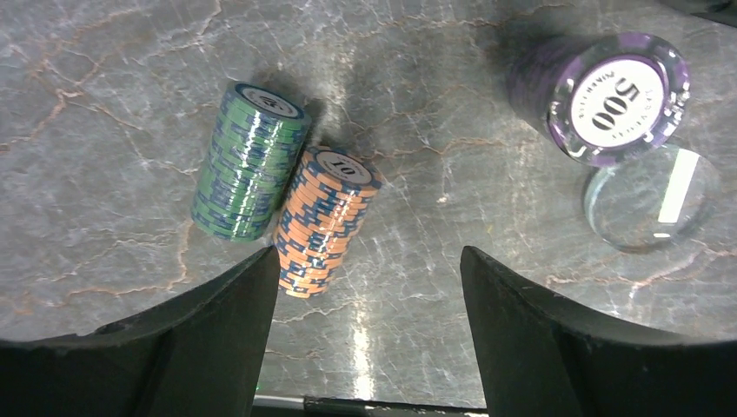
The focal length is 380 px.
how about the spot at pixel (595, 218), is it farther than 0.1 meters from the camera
yep
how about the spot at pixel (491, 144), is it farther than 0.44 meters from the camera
nope
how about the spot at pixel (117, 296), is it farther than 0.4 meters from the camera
nope
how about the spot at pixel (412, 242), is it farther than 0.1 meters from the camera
yep
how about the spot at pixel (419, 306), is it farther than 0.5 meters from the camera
nope
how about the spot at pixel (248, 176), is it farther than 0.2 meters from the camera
nope
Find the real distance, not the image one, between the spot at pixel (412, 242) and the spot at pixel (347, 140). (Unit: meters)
0.069 meters
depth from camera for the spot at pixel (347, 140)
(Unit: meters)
0.195 meters
